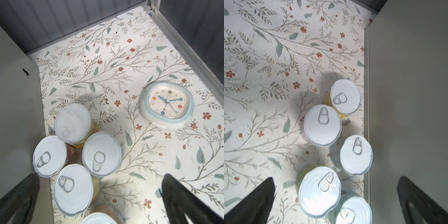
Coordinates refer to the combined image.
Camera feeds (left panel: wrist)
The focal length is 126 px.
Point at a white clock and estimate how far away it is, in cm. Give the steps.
Location: (167, 104)
Edge pixels: (160, 127), (172, 84)
Size in pixels = sqrt((172 - 160)**2 + (127 - 84)**2) = 45 px
Real size ~ 9.7 cm
Depth = focal length * real size / size in pixels = 126 * 9.7 / 45 = 27.2 cm
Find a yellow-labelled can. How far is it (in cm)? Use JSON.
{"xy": [73, 189], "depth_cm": 22.1}
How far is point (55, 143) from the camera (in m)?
0.262
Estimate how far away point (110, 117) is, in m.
0.321
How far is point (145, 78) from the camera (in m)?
0.342
